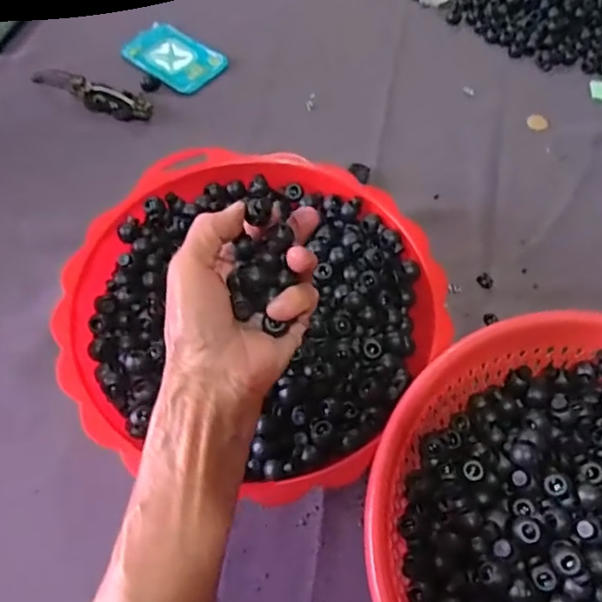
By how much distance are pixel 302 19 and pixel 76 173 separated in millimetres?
298

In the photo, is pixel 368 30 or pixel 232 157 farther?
pixel 368 30

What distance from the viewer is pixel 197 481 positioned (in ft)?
0.93

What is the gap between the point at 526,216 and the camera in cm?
51.9

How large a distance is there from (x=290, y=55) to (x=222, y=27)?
0.09 m

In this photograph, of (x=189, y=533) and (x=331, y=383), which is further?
(x=331, y=383)

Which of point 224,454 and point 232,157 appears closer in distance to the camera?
point 224,454

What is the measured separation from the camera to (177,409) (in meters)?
0.30

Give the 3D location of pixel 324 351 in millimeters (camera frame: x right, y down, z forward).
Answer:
(15, 34, 395)

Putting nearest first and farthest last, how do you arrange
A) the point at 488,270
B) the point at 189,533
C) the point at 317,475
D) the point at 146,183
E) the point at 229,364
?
the point at 189,533 < the point at 229,364 < the point at 317,475 < the point at 146,183 < the point at 488,270

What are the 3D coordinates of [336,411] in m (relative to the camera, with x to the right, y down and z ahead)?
(0.021, 0.068, 0.363)

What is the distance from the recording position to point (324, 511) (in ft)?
1.29

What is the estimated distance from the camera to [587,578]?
12.20 inches

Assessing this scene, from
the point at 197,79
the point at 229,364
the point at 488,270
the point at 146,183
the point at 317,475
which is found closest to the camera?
the point at 229,364

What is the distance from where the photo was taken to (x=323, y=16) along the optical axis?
64.3 centimetres

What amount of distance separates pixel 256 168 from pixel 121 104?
18.8 cm

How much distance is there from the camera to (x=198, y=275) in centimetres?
31.3

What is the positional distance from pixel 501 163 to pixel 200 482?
0.41m

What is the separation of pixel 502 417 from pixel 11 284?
38.0 cm

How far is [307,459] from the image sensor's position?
350mm

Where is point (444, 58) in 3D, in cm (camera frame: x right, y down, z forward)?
(14.8, -25.0, 61.3)

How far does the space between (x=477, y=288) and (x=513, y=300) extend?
0.097 ft

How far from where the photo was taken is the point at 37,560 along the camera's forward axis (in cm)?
38.4
